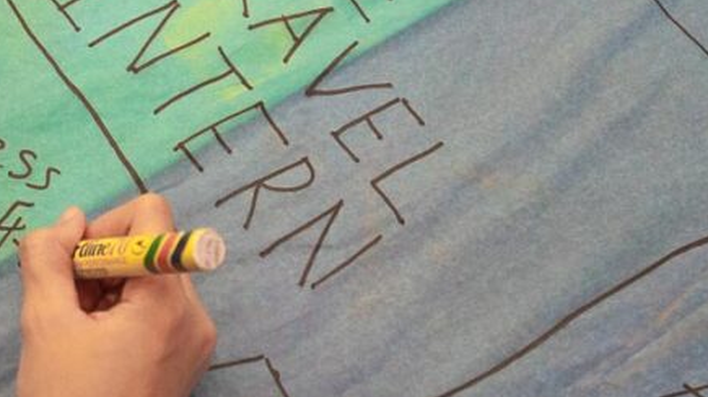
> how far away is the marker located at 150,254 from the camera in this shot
around 27.0 in
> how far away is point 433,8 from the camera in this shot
around 34.4 in
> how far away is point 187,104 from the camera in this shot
around 33.3 in
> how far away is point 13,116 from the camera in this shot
around 33.2 in
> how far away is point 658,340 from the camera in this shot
around 30.8 in
